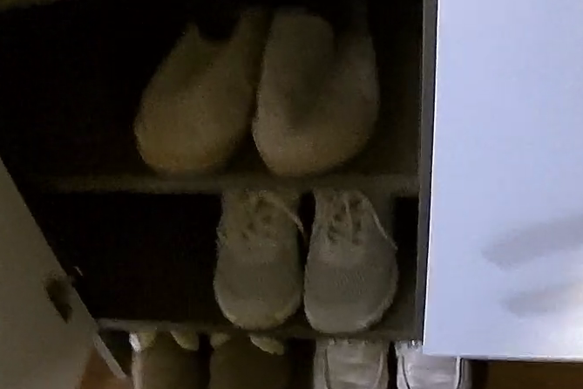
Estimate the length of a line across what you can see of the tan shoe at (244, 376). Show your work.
Real size ≈ 9.6 cm
Endpoints: (209, 375), (288, 379)
Size in pixels = √((288 - 209)² + (379 - 375)²) = 79 px
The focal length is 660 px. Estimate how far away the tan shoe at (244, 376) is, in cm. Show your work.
Distance = focal length · real size / size in pixels = 660 · 9.6 / 79 = 80.2 cm
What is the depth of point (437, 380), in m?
0.76
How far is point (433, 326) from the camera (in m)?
0.65
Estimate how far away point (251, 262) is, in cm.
68.2
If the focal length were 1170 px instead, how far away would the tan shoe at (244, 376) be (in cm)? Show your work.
Distance = focal length · real size / size in pixels = 1170 · 9.6 / 79 = 142.2 cm
